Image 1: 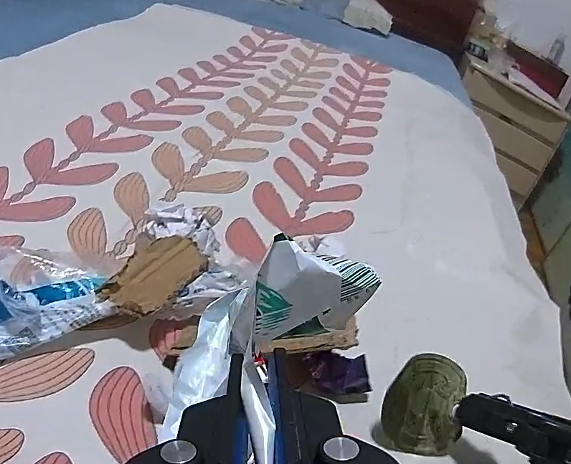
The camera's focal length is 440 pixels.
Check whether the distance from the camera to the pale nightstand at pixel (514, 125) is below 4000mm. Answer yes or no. Yes.
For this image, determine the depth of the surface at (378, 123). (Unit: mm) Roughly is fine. Around 706mm.
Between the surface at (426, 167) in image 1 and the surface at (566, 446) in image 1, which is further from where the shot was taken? The surface at (426, 167) in image 1.
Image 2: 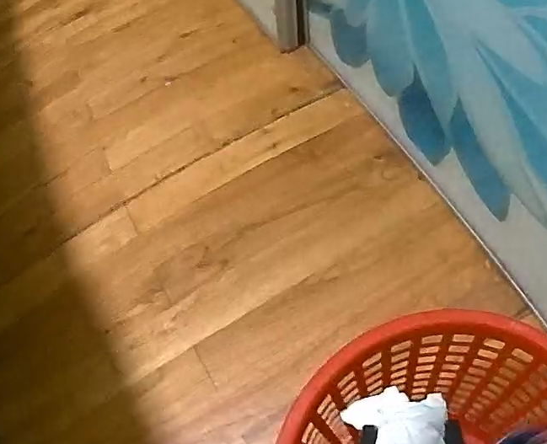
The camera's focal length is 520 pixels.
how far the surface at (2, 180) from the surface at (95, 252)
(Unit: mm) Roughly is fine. Around 288mm.
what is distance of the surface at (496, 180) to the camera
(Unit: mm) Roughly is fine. Around 557mm.
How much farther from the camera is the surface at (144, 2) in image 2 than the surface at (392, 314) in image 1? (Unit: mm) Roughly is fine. 722mm.
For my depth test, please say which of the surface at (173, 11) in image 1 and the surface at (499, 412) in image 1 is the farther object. The surface at (173, 11) in image 1.
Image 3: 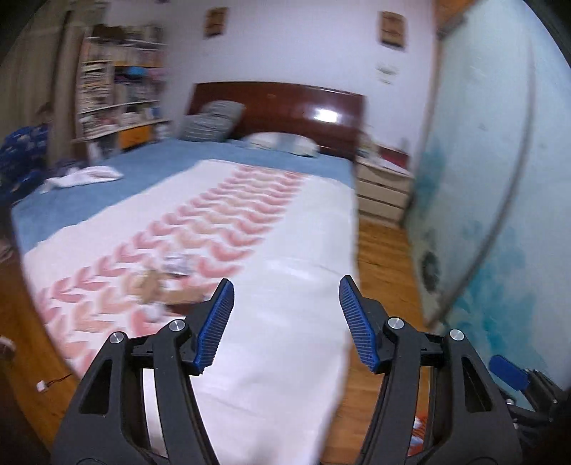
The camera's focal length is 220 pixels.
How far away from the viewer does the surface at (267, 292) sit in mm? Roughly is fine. Around 419mm.
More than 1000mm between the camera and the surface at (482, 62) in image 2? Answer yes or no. No.
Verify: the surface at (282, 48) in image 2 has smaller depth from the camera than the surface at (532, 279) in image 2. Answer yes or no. No.
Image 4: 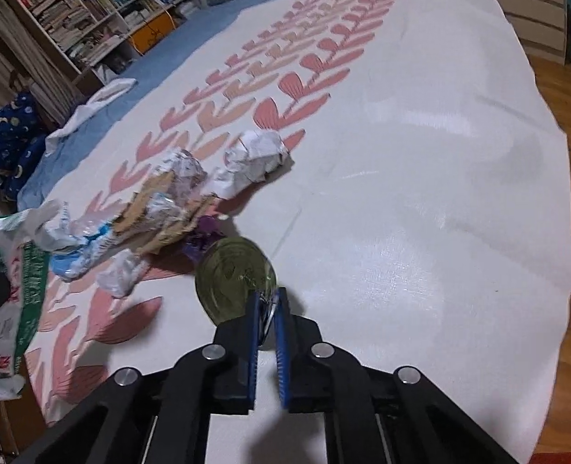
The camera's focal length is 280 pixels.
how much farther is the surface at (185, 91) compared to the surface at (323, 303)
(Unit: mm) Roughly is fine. Around 365mm.
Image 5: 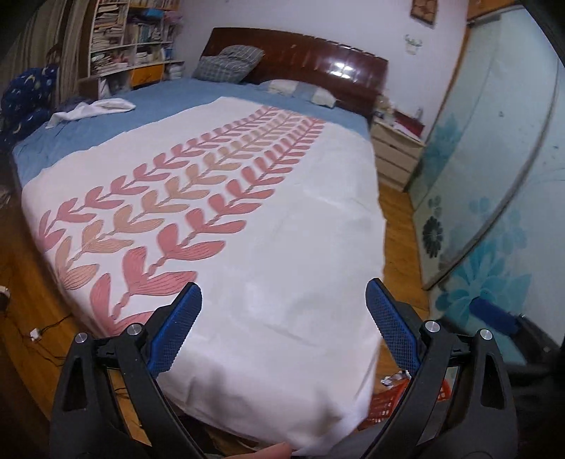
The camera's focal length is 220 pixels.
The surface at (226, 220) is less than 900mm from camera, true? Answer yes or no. Yes.
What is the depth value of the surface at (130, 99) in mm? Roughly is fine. Around 942mm.
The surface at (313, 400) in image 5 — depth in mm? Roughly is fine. Around 163mm.
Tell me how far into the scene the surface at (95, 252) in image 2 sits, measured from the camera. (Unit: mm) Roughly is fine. Around 742mm.
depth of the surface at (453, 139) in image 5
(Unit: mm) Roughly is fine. Around 1126mm.
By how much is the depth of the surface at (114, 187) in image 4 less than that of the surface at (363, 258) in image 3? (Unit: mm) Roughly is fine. 1016mm.
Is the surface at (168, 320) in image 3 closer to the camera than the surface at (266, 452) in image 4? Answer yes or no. No.
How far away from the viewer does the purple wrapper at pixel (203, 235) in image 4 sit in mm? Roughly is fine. Around 184mm.
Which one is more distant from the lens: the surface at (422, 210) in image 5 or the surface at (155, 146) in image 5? The surface at (422, 210) in image 5.
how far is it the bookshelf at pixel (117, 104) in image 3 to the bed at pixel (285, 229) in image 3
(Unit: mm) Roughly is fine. Around 2416mm.
